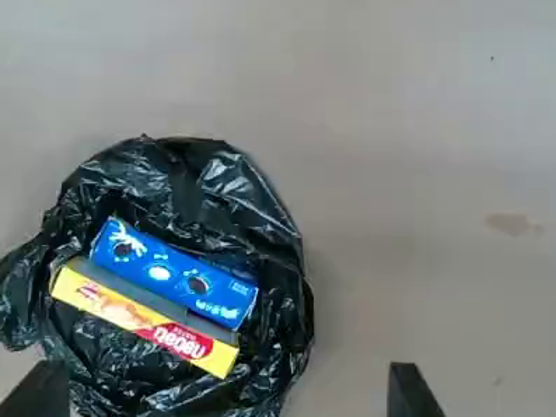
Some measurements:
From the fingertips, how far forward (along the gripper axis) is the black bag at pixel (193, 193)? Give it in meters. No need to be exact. 0.36
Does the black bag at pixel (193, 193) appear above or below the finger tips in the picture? above
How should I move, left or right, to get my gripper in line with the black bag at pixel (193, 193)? left
